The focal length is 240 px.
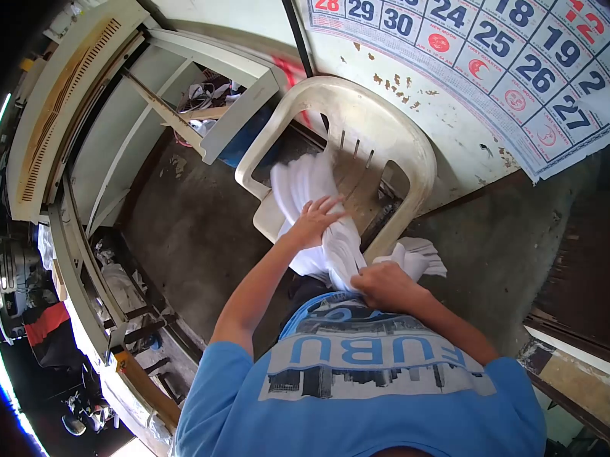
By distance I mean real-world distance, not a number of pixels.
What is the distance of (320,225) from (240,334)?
0.285 meters

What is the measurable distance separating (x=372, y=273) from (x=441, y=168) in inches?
17.90

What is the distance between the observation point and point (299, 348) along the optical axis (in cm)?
23.9

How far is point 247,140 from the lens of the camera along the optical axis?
39.60 inches

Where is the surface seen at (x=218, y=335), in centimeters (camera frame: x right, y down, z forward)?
(-13.5, 15.7, 31.0)

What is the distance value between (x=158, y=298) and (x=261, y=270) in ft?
5.200

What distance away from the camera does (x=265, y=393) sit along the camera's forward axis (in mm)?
183

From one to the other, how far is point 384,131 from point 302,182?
0.969 ft

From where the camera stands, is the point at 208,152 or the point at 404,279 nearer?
the point at 404,279

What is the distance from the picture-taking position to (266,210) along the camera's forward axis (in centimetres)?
92.6

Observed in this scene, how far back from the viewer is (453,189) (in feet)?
2.082

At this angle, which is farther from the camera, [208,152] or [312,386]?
[208,152]

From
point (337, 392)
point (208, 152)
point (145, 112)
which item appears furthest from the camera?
point (145, 112)

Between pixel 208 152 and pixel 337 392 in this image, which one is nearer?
pixel 337 392

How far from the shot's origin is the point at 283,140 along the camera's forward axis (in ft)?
4.692

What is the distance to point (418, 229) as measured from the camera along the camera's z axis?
1.204 m

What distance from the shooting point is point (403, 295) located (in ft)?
1.053

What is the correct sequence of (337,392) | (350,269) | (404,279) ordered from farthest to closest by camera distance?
(350,269) → (404,279) → (337,392)

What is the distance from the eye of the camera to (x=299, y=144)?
1363 mm

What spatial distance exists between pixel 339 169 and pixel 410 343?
2.547 feet

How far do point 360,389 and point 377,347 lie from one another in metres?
0.062

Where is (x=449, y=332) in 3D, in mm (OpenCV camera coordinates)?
(218, 160, 284)

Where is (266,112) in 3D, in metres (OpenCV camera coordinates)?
(-0.181, -0.516, 0.945)
